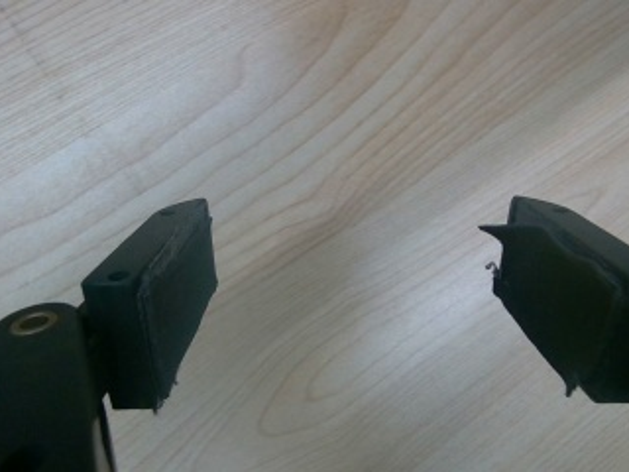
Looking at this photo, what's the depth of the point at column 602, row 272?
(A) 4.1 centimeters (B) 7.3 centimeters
(B)
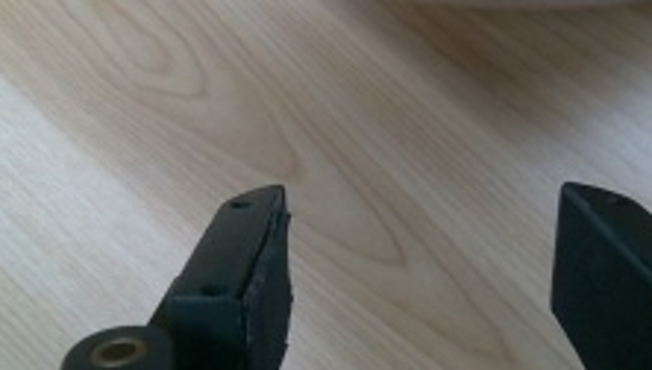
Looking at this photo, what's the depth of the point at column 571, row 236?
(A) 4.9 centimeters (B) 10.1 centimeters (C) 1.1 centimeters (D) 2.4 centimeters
(B)
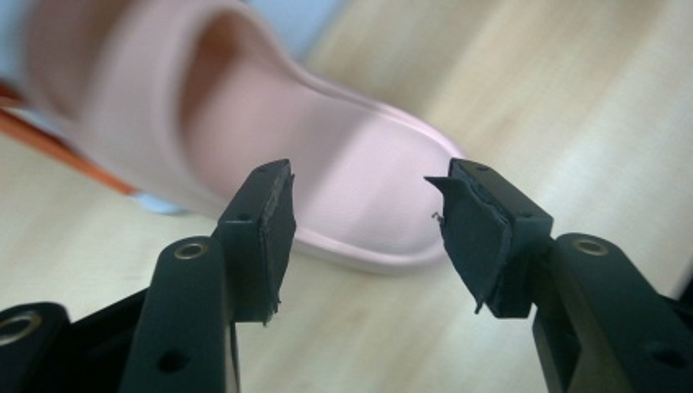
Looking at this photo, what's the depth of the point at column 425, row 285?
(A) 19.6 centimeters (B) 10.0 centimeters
(A)
